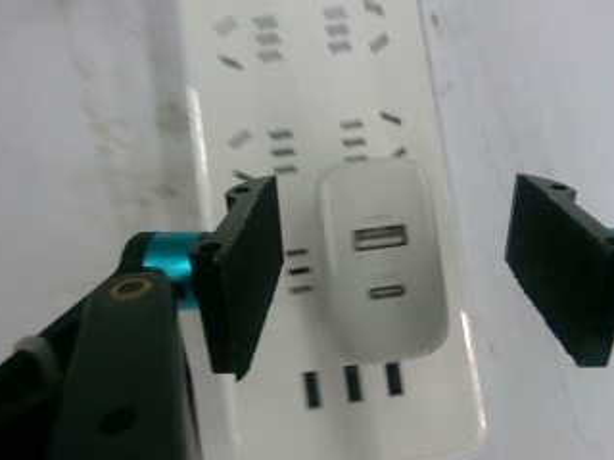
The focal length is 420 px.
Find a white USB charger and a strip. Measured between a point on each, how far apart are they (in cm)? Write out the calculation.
White USB charger: pixel (384, 259), depth ≈ 13.8 cm
Strip: pixel (283, 87), depth ≈ 14.4 cm
Difference across the image ≈ 6.9 cm
Depth difference = 14.4 − 13.8 = 0.6 cm
Distance = √(difference across the image² + depth difference²) = √(6.9² + 0.6²) = 6.9 cm
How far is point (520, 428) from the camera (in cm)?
16.5
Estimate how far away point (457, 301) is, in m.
0.138
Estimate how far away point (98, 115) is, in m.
0.173
